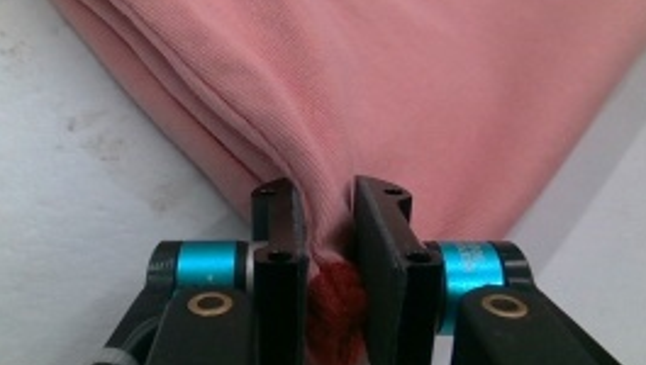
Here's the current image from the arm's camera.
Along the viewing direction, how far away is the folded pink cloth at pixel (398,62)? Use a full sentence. From where the picture was taken, the folded pink cloth at pixel (398,62) is about 0.147 m away.
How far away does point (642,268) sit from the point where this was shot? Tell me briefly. The scene depth at point (642,268) is 0.144 m.
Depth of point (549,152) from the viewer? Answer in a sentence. The distance between the camera and point (549,152) comes out to 0.145 m.
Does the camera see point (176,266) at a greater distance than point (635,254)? no
